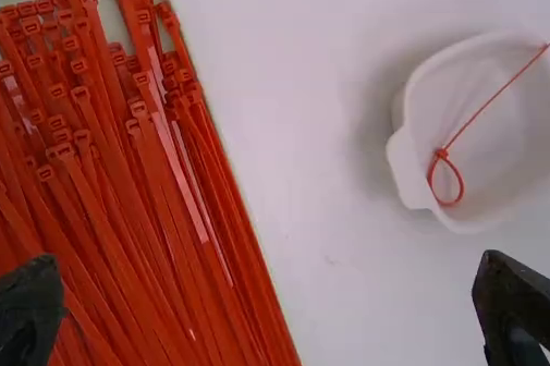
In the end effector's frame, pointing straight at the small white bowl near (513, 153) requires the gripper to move down.
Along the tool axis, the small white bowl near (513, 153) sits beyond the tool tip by 28.2 cm.
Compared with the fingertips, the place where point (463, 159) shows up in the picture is higher.
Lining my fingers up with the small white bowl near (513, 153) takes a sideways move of 23.7 cm to the right.
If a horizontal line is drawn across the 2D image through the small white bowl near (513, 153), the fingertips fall below it.
